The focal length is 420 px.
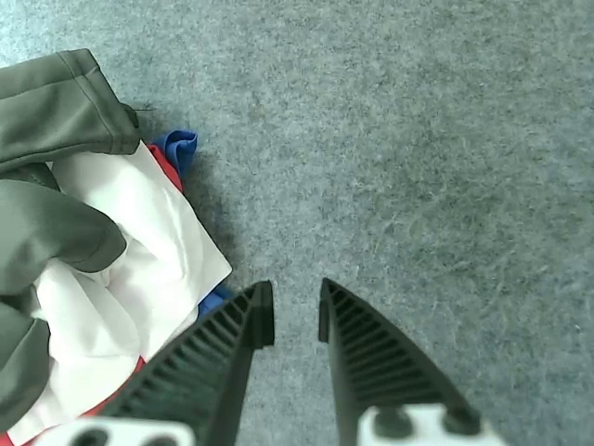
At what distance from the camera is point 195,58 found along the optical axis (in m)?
0.319

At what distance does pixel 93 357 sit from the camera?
0.210 m

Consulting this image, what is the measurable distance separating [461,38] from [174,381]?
0.306 meters

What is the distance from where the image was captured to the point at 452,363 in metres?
0.275

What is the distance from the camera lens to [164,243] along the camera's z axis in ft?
0.770

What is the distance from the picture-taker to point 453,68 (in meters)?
0.299

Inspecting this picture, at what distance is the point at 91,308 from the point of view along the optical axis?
0.700 feet

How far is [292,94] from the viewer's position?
0.309 metres

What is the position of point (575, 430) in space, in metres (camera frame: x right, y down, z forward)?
(0.178, 0.131, 0.263)

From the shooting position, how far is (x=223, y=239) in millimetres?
300

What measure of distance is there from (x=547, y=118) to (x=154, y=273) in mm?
276

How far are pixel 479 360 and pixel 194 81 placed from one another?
0.921 feet

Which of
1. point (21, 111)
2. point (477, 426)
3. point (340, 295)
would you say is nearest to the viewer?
point (477, 426)

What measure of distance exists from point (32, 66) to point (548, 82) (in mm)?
336

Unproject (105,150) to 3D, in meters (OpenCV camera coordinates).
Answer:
(-0.108, -0.041, 0.239)

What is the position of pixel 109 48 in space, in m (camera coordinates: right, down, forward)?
(-0.145, -0.136, 0.328)

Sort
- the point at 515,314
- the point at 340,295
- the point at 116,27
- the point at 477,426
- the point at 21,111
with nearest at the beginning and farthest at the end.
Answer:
the point at 477,426 < the point at 340,295 < the point at 21,111 < the point at 515,314 < the point at 116,27

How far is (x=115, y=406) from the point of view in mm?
81

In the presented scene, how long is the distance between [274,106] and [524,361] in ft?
0.796

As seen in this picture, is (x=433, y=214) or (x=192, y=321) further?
(x=433, y=214)

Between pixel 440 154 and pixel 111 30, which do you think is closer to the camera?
pixel 440 154

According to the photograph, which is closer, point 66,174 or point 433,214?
point 66,174

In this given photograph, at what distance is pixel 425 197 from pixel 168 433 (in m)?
0.250
